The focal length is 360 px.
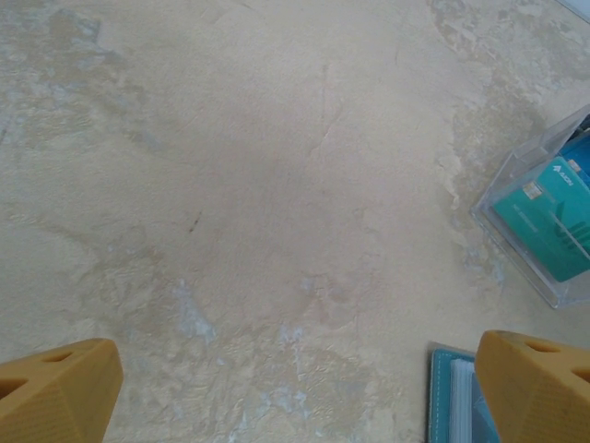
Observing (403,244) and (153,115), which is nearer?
(153,115)

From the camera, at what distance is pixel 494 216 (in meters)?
0.279

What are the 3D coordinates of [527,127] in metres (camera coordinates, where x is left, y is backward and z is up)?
(-0.229, -0.344, 0.088)

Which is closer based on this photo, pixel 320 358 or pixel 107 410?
pixel 107 410

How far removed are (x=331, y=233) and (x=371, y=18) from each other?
20.2 centimetres

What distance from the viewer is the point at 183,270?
187 mm

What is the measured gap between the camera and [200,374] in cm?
17.5

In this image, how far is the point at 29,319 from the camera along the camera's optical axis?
0.512 ft

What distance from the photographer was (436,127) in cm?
29.4

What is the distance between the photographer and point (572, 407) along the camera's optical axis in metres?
0.061

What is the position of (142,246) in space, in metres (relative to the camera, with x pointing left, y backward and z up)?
(0.076, -0.183, -0.014)

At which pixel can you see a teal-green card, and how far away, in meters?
[548, 221], 0.268 meters

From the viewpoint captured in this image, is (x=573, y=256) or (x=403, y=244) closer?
(x=403, y=244)

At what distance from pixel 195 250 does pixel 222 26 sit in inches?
6.19

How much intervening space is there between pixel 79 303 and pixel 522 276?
0.991ft

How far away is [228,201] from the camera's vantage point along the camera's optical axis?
207mm

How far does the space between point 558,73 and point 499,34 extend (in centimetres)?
8.8

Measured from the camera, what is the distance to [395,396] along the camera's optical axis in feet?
0.687
